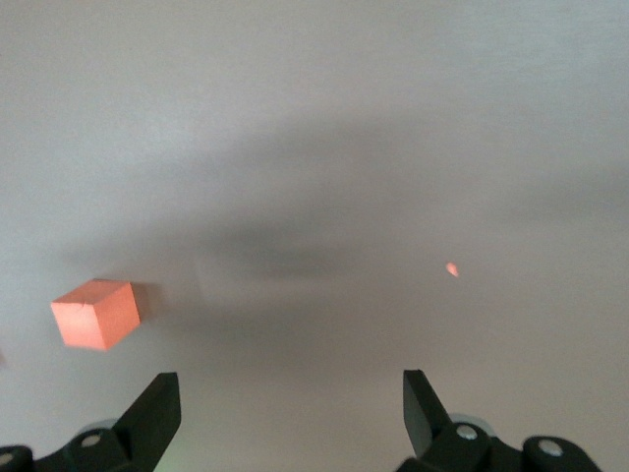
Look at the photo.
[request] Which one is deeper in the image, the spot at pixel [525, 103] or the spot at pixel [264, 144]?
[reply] The spot at pixel [264, 144].
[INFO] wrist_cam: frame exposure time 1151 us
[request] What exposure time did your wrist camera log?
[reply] The logged exposure time was 1151 us.
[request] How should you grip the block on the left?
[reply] Close gently on two opposite faces
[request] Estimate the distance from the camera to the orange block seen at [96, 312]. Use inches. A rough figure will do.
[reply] 17 inches.
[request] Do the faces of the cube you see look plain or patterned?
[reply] Plain, with no bold pattern
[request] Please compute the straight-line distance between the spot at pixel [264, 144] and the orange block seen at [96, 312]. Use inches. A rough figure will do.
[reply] 11 inches.
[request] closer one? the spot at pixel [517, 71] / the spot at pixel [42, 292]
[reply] The spot at pixel [517, 71].
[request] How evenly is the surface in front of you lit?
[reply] Unevenly, with soft dark shadows
